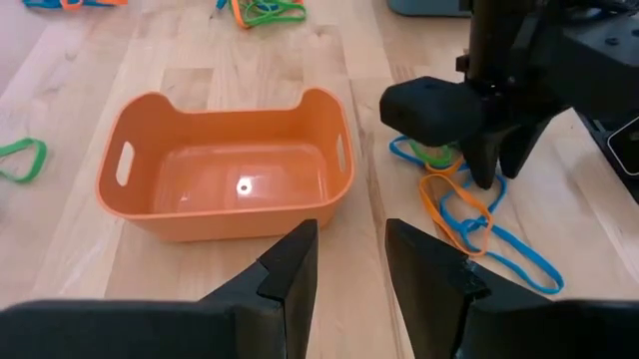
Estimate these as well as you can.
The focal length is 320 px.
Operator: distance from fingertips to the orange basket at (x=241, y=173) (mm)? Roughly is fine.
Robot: approximately 174 mm
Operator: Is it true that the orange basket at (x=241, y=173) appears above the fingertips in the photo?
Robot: yes
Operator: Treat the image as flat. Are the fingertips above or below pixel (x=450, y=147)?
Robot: below
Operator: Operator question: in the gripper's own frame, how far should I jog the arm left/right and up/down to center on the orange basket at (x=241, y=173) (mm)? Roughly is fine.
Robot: 77 mm to the left and 27 mm down
